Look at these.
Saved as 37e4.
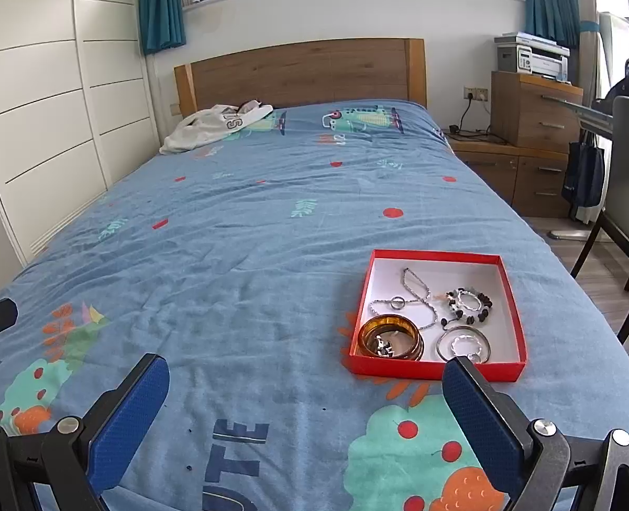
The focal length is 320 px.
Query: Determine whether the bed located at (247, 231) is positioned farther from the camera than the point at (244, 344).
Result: yes
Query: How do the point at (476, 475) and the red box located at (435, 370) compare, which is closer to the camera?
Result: the point at (476, 475)
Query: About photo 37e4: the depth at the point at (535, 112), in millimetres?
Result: 1330 mm
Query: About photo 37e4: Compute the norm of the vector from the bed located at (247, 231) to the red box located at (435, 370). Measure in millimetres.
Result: 460 mm
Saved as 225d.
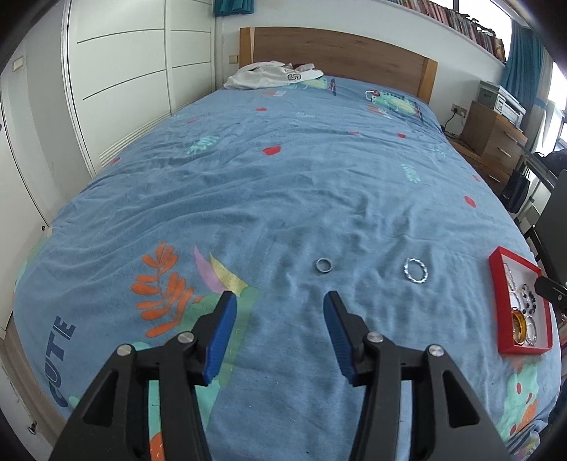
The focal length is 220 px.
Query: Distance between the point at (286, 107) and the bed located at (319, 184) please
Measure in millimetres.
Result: 560 mm
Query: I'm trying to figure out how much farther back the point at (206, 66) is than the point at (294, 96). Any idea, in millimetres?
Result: 395 mm
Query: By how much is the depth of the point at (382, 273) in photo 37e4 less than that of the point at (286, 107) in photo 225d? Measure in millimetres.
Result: 251 mm
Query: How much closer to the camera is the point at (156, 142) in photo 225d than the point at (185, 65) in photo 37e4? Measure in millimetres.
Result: 1180 mm
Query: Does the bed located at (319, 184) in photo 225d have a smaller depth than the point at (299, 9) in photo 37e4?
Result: yes
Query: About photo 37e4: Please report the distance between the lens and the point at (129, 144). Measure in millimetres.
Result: 1707 mm
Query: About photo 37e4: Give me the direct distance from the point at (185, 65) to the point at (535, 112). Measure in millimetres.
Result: 2115 mm
